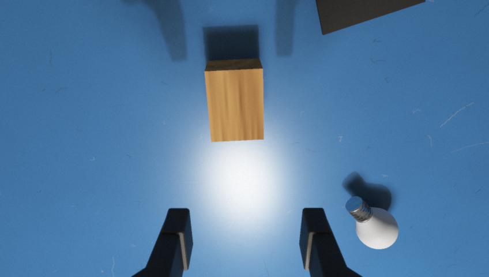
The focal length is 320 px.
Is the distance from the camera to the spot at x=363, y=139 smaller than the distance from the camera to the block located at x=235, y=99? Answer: no
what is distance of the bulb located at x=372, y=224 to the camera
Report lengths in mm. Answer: 229 mm
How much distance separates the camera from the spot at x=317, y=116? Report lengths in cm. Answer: 21.6 cm
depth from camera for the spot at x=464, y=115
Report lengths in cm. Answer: 21.9 cm
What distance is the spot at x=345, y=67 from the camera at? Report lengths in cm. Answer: 20.1 cm
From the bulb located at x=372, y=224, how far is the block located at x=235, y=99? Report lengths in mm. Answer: 135 mm
